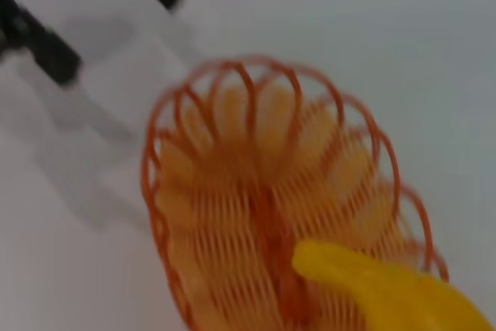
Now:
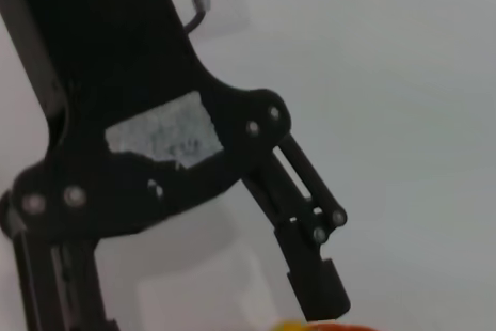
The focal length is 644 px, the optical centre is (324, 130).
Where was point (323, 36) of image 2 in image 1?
out of view
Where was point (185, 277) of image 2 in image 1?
[127, 91]
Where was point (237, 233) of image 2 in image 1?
[159, 56]
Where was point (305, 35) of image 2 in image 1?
out of view
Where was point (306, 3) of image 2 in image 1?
out of view
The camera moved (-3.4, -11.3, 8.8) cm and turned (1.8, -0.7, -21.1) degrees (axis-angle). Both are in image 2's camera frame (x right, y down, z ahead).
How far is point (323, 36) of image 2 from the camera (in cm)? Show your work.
In image 1: out of view, so can't triangulate
Estimated depth ~ 40.3 cm
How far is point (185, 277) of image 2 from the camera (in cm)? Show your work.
In image 1: (127, 91)
Lens distortion: small
With the camera's turn undone = (127, 91) rotated by (-1.8, 0.7, 21.1) degrees = (159, 45)
Disparity in y = 45 - 277 = -232 px
Pixels from centre = 45 - 130 = -85 px
Depth = (focal length * move down - pixels from centre * move ahead) / disparity = (644 * (-11.3) - (-85) * 8.8) / (-232) = (-7277.2 - (-748)) / (-232) = -6529.2 / (-232) = 28.1 cm
